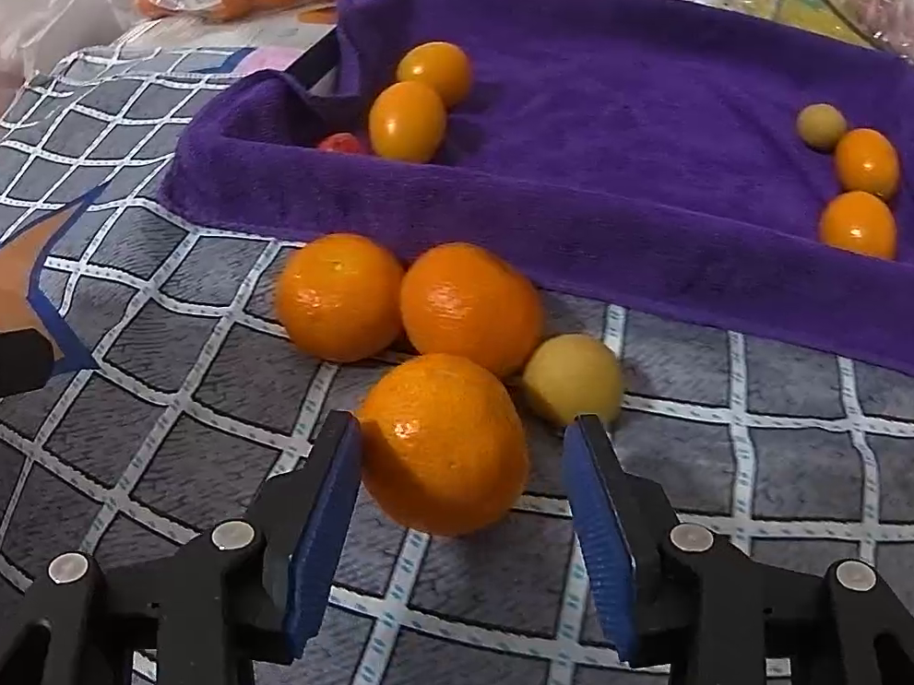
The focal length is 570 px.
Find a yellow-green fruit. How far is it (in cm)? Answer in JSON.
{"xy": [570, 379], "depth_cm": 14.5}
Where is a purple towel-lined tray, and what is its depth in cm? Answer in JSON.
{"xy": [621, 149], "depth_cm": 23.8}
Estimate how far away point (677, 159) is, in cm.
23.4
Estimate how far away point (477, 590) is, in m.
0.12
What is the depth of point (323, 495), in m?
0.09
